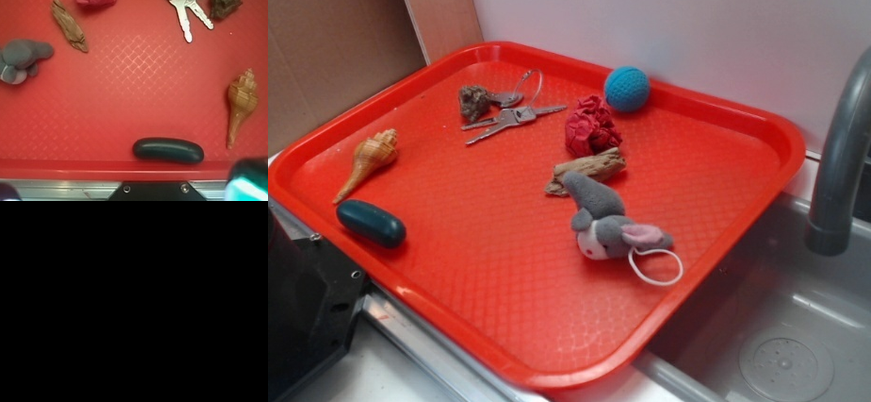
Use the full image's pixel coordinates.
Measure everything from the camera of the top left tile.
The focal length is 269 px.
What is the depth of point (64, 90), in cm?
29.2
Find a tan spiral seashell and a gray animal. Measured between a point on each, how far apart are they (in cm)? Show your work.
Tan spiral seashell: at (241, 105), depth ≈ 27.7 cm
Gray animal: at (10, 60), depth ≈ 26.1 cm
Difference in the image plane ≈ 23.8 cm
Depth difference = 27.7 − 26.1 = 1.6 cm
Straight-line distance = √(difference in the image plane² + depth difference²) = √(23.8² + 1.6²) = 23.9 cm
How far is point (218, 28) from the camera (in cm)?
29.9
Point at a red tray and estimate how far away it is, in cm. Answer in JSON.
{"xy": [127, 149], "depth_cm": 28.8}
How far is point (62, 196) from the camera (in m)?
0.283
